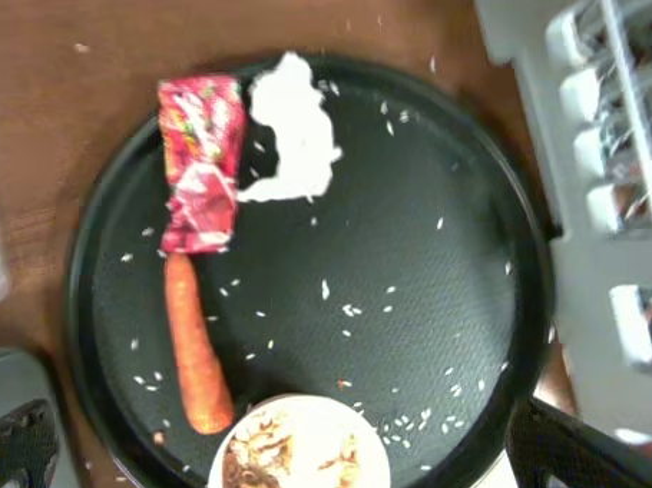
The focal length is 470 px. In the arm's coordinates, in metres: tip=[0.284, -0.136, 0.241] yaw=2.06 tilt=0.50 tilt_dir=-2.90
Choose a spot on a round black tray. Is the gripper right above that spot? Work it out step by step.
Round black tray: at (443, 286)
Where the gripper would land: (239, 313)
Error right in the picture ≈ 0.161 m
Error up in the picture ≈ 0.021 m
Picture right, in the arm's axes = (cos(yaw), sin(yaw)) = (cos(2.06), sin(2.06)) = (-0.470, 0.883)
Picture up, in the arm's axes = (-sin(yaw), cos(yaw)) = (-0.883, -0.470)
Move = error right · picture right + error up · picture up = 0.161 · (-0.470, 0.883) + 0.021 · (-0.883, -0.470) = (-0.094, 0.132) m
Goal = tip + move = (0.284, -0.136) + (-0.094, 0.132) = (0.190, -0.004) m
Distance to move = √((-0.094)² + 0.132²) = 0.162 m
Lined up (within 0.02 m)? 0.162 ≥ 0.02, so no
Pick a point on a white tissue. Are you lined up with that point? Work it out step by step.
White tissue: at (293, 129)
Where the gripper would land: (239, 313)
Error right in the picture ≈ 0.035 m
Error up in the picture ≈ 0.132 m
Picture right, in the arm's axes = (cos(yaw), sin(yaw)) = (cos(2.06), sin(2.06)) = (-0.470, 0.883)
Picture up, in the arm's axes = (-sin(yaw), cos(yaw)) = (-0.883, -0.470)
Move = error right · picture right + error up · picture up = 0.035 · (-0.470, 0.883) + 0.132 · (-0.883, -0.470) = (-0.133, -0.031) m
Goal = tip + move = (0.284, -0.136) + (-0.133, -0.031) = (0.151, -0.167) m
Distance to move = √((-0.133)² + (-0.031)²) = 0.137 m
Lined up (within 0.02 m)? 0.137 ≥ 0.02, so no
